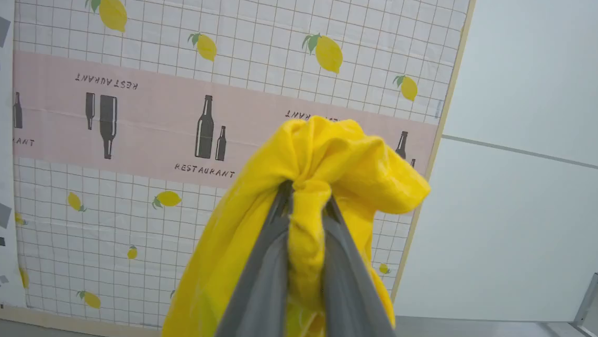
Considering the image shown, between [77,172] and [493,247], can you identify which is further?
[493,247]

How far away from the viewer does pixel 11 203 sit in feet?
2.35

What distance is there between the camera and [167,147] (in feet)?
2.38

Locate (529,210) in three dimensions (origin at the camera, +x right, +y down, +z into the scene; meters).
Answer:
(1.000, 0.182, 1.096)

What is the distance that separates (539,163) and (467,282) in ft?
1.97

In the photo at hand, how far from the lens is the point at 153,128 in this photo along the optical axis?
71.1 cm

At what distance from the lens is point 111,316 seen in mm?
838

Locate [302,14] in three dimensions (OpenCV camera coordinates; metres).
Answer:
(0.010, -0.416, 0.680)

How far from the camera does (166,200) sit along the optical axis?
762mm

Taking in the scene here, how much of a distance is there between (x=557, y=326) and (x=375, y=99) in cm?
168.1

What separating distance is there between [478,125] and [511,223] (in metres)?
0.48

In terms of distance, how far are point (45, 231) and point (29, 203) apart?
0.323 feet

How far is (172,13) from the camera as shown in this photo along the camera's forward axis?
2.126 ft

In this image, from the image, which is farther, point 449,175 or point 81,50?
point 449,175

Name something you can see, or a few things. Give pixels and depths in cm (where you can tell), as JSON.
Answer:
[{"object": "mustard-yellow T-shirt", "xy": [337, 154]}, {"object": "lemon-print panel", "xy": [168, 66], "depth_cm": 67.8}]

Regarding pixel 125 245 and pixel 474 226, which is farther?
pixel 474 226

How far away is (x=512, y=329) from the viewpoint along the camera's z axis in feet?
4.16

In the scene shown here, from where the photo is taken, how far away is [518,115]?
3.240ft
